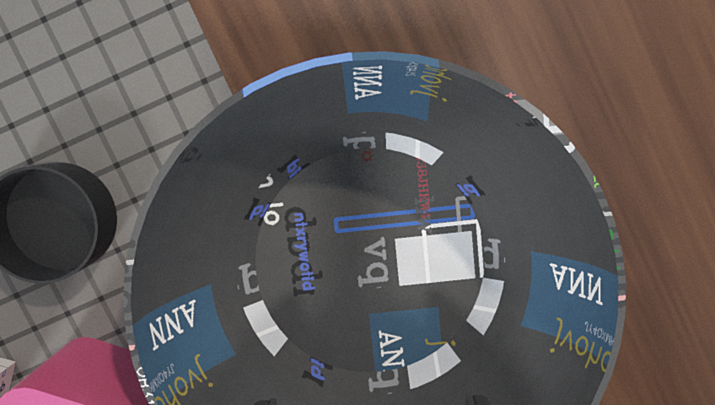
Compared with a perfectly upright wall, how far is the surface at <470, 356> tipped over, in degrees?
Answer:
37°.
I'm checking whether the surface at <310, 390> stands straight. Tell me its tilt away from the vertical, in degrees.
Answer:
36°.
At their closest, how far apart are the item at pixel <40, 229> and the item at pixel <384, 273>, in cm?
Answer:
3.4 centimetres.
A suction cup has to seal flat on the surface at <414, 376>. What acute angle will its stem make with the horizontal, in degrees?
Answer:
39°.
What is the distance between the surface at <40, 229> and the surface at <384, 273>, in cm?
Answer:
13.2 centimetres.
